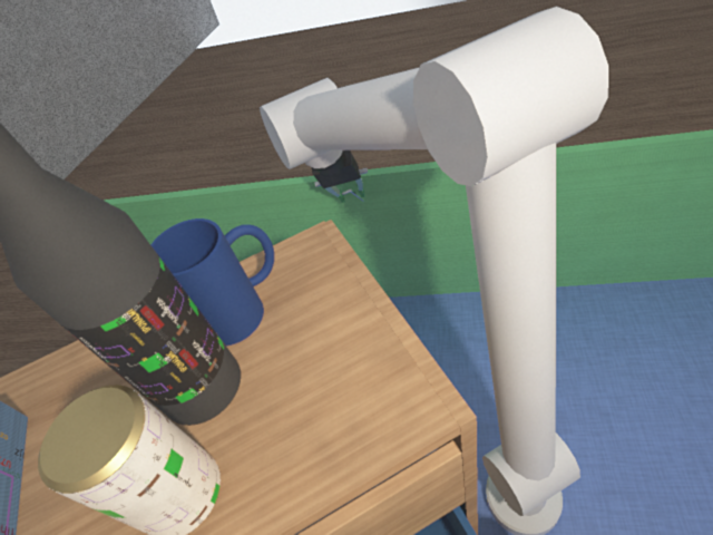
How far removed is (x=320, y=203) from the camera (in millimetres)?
1011

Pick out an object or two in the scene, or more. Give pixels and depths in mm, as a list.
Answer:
- mug (216, 274): 397 mm
- can (129, 463): 271 mm

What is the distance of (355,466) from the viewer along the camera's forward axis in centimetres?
35.8

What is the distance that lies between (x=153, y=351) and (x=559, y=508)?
0.788 meters

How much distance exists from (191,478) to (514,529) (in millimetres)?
699

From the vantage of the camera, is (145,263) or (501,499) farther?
(501,499)

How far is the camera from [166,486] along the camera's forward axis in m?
0.303

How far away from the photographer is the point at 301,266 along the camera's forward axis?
0.509m

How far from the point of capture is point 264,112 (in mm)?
680

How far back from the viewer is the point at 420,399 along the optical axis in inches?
15.07

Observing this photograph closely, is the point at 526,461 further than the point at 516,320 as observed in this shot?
Yes

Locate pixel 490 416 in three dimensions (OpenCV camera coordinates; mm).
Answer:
(282, 312, 985)

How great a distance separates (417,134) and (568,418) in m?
0.771

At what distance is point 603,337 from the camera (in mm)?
1053

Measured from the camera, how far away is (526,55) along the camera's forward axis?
1.068ft

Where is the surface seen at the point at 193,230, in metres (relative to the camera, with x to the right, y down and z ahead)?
(-0.149, -0.034, 0.430)

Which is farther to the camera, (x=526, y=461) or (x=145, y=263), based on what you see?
(x=526, y=461)

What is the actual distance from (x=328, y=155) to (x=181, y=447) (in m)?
0.525
